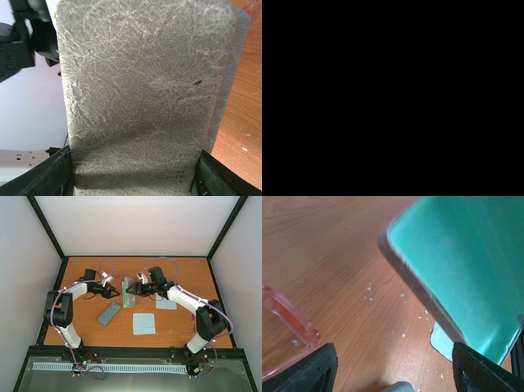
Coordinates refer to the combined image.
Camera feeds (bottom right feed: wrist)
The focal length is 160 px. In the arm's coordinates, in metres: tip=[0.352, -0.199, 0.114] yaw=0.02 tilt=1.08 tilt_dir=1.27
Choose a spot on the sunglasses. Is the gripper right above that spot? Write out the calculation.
Sunglasses: pixel (287, 320)
Spot straight below the gripper: (344, 371)
Offset right in the image ~ -0.068 m
Offset up in the image ~ 0.044 m
Image right, in the arm's axes = (cos(yaw), sin(yaw)) = (cos(0.02), sin(0.02)) = (1.000, 0.020)
Image up, in the arm's axes = (-sin(yaw), cos(yaw)) = (-0.020, 1.000)
Move = offset right * image right + offset up * image up = -0.068 * (1.000, 0.020) + 0.044 * (-0.020, 1.000) = (-0.069, 0.043) m
Goal = tip + move = (0.352, -0.199) + (-0.069, 0.043) = (0.283, -0.156) m
Distance to move = sqrt((-0.069)**2 + 0.043**2) = 0.081 m
Lined up (within 0.02 m)? 0.081 >= 0.02, so no
